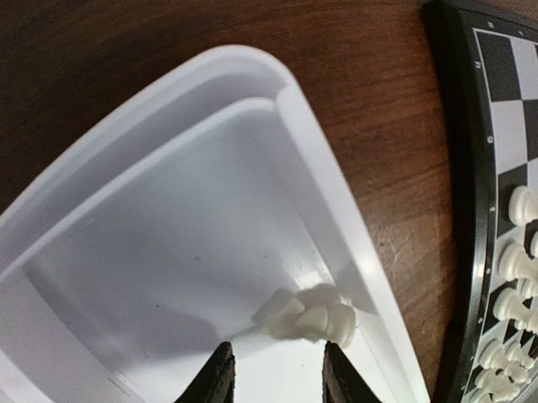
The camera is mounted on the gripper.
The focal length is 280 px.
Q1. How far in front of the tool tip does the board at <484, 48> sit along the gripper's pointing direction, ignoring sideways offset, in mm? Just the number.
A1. 43

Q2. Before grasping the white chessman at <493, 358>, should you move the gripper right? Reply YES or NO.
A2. YES

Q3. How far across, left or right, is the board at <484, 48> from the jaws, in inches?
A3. 3.4 to the right

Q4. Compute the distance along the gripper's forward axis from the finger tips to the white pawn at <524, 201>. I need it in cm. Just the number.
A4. 3.0

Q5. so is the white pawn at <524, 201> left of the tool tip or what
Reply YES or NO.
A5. NO

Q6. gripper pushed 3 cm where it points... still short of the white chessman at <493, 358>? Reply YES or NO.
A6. NO

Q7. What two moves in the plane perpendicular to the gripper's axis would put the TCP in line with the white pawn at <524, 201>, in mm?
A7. 115 to the right, then 50 up

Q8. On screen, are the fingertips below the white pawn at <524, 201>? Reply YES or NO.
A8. YES

